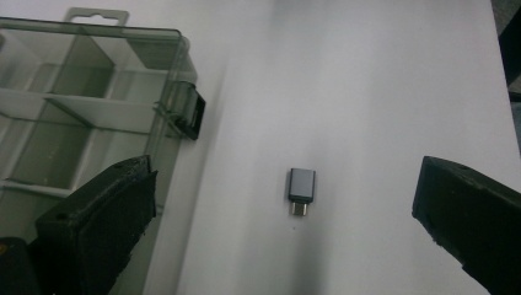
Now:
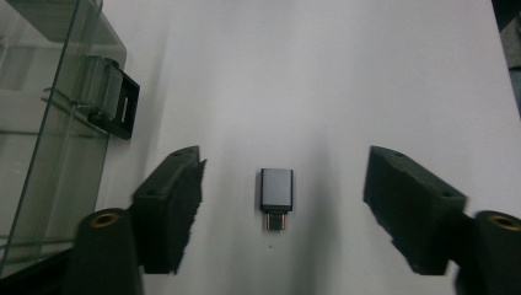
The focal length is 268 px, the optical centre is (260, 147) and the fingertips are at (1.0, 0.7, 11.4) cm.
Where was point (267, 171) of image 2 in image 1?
[295, 170]
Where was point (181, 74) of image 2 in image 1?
[235, 94]
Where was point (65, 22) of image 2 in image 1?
[160, 57]
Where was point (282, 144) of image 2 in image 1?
[308, 151]
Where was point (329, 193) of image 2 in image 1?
[344, 191]
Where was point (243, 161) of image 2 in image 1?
[277, 162]
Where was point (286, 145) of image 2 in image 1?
[312, 152]
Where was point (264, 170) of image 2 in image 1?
[293, 169]
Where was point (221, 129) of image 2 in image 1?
[262, 137]
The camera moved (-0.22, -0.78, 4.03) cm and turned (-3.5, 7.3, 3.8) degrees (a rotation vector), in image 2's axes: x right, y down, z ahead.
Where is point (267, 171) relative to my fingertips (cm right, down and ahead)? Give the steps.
Same point in image 1: (295, 170)
Lens distortion: small
Corrected for the turn = (295, 170) rotated by (3.5, -7.3, -3.8) degrees = (262, 152)
Disparity in y = 152 - 171 = -19 px
Pixels from centre = 152 - 147 = 5 px
Depth = (focal length * move down - pixels from centre * move ahead) / disparity = (268 * (-0.78) - 5 * 4.03) / (-19) = (-209.04 - 20.15) / (-19) = -229.19 / (-19) = 12.1 cm
Right of the camera = (x - centre x) * depth / focal length = (267 - 260) * 12.1 / 268 = 0.3 cm
Down from the camera = (y - centre y) * depth / focal length = (171 - 147) * 12.1 / 268 = 1.1 cm
From the fingertips = (right, down, depth) - fingertips = (0.3, 1.1, 12.1) - (1.0, 0.7, 11.4) = (-0.7, 0.4, 0.7) cm
Between the fingers? maybe
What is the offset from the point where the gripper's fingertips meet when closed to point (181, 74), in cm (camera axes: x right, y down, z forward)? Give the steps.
Same point in image 1: (235, 94)
Lens distortion: small
Corrected for the turn = (235, 94) rotated by (3.5, -7.3, -3.8) degrees = (195, 78)
Disparity in x = 195 - 181 = 14 px
Pixels from centre = 195 - 260 = -65 px
Depth = (focal length * move right - pixels from centre * move ahead) / disparity = (268 * (-0.22) - (-65) * 4.03) / 14 = (-58.96 - (-261.95)) / 14 = 202.99 / 14 = 14.5 cm
Right of the camera = (x - centre x) * depth / focal length = (181 - 260) * 14.5 / 268 = -4.3 cm
Down from the camera = (y - centre y) * depth / focal length = (74 - 147) * 14.5 / 268 = -3.9 cm
From the fingertips = (right, down, depth) - fingertips = (-4.3, -3.9, 14.5) - (1.0, 0.7, 11.4) = (-5.3, -4.6, 3.1) cm
Between the fingers? no
